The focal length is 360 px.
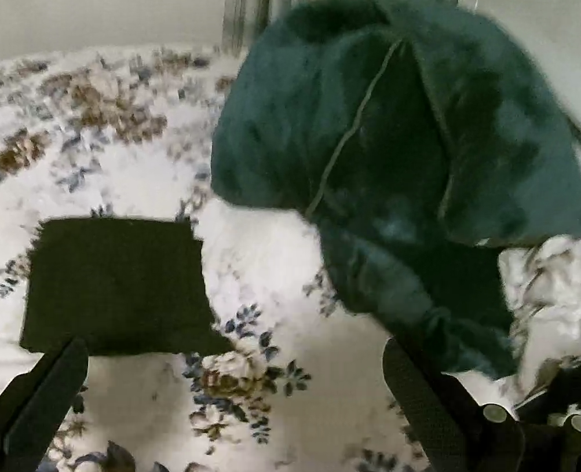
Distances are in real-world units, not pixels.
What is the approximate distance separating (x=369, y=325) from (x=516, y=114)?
0.446 m

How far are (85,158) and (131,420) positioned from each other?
524 mm

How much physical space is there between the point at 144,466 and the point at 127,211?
0.421 metres

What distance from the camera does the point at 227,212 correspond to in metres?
0.622

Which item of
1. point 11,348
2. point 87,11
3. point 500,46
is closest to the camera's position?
point 11,348

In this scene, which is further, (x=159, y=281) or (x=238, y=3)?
(x=238, y=3)

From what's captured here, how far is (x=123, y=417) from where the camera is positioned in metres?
0.377

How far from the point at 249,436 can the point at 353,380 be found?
166 millimetres

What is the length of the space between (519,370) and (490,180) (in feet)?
1.111

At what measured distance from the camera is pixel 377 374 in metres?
0.489

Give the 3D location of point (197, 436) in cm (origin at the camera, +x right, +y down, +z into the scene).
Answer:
(-10.7, 25.4, 38.8)

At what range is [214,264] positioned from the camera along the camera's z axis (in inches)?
21.77

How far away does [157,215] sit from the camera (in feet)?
1.920

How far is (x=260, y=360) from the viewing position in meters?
0.472

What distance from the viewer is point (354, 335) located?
20.53 inches

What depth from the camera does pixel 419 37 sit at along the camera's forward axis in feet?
1.990

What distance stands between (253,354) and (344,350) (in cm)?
13.4

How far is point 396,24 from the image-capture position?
0.634 m

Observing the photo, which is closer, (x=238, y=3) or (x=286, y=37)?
(x=286, y=37)

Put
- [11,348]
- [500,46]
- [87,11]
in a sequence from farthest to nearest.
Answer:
[87,11], [500,46], [11,348]

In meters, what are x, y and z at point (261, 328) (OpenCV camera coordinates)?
(-0.040, 0.133, 0.501)

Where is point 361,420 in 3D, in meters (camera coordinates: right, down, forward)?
(0.107, 0.253, 0.442)

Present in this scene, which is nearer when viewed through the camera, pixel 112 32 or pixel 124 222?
pixel 124 222
